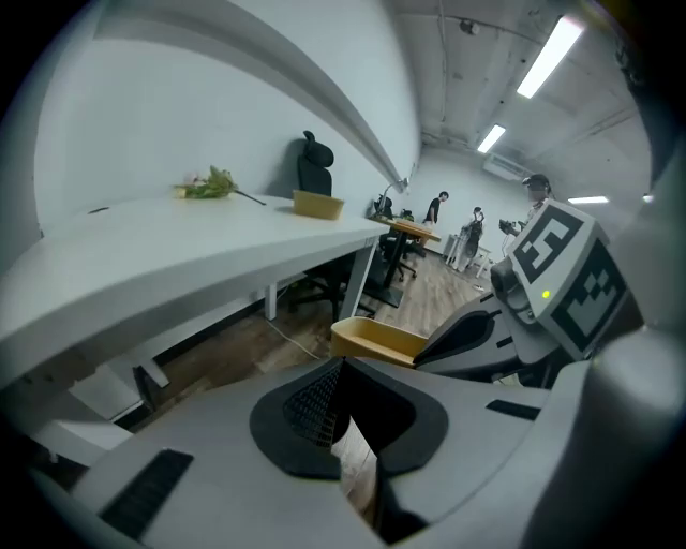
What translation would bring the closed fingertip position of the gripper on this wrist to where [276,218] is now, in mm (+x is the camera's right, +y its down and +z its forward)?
(-111, -145, 128)

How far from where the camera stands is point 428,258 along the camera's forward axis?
3540mm

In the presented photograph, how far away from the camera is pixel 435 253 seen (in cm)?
418.6

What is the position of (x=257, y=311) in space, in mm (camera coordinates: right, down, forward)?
(-584, 248, 1051)

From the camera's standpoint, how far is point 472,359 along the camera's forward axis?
10.1 cm

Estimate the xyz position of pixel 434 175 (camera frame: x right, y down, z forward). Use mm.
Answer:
(2509, -2709, 3570)

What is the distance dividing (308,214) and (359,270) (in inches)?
13.83

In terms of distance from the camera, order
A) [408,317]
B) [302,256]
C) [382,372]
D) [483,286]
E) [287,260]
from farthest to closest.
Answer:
[483,286]
[408,317]
[302,256]
[287,260]
[382,372]

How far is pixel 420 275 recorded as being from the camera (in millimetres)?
2452

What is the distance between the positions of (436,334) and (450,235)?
184.65 inches

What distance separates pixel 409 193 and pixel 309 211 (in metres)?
4.660

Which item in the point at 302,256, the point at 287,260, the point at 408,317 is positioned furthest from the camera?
the point at 408,317

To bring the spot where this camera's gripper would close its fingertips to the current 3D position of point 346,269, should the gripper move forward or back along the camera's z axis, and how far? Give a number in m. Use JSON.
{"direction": "forward", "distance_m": 0.797}

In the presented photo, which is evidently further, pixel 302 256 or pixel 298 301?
pixel 298 301

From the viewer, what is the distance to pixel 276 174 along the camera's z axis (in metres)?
0.775

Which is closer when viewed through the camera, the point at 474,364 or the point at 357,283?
the point at 474,364

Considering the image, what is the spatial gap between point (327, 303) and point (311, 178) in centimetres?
92.5

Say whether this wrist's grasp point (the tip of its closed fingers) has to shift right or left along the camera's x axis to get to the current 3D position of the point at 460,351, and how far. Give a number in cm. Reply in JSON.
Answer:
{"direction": "right", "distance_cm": 9.7}

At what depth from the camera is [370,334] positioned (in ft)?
0.958

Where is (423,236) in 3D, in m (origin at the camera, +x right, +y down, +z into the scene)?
(0.619, -0.297, 1.112)

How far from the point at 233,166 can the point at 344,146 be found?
1.001 meters

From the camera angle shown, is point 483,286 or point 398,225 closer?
point 398,225

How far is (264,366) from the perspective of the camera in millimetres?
733

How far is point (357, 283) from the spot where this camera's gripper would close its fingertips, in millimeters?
539

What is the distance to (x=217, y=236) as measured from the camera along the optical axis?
0.120 metres

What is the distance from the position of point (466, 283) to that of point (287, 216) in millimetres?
3564

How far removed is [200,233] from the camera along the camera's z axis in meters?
0.120
